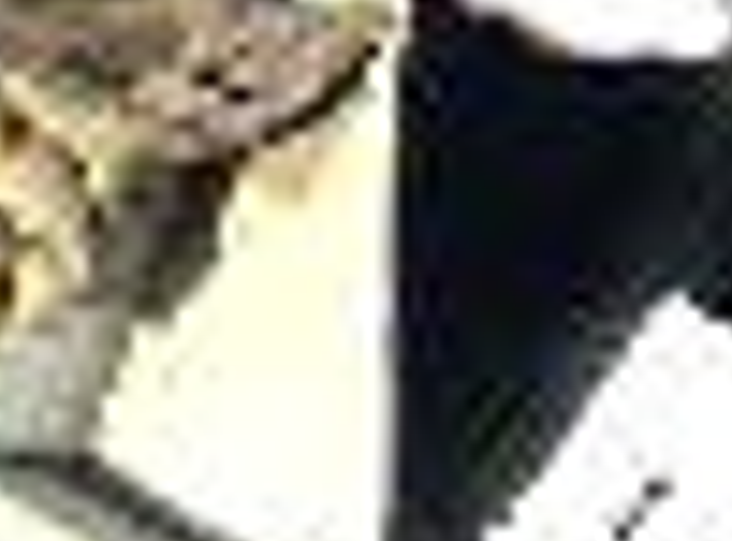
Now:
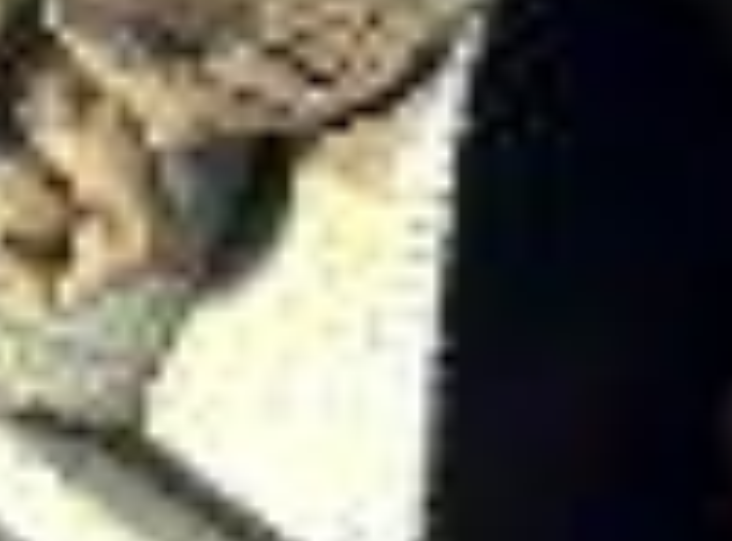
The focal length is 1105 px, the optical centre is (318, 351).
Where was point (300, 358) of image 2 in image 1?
[248, 375]
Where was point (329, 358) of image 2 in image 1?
[278, 372]
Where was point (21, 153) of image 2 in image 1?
out of view
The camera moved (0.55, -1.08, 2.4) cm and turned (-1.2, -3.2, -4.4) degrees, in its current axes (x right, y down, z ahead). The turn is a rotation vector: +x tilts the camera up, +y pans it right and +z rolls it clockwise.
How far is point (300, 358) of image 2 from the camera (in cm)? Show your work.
In image 1: (248, 375)
Lens distortion: small
Without the rotation = (248, 375) rotated by (1.2, 3.2, 4.4) degrees = (309, 349)
Shift in x = 309 - 300 = 9 px, too small to triangulate
Depth: about 101.8 cm
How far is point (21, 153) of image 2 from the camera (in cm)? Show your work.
In image 1: out of view, so can't triangulate
Depth: about 91.1 cm
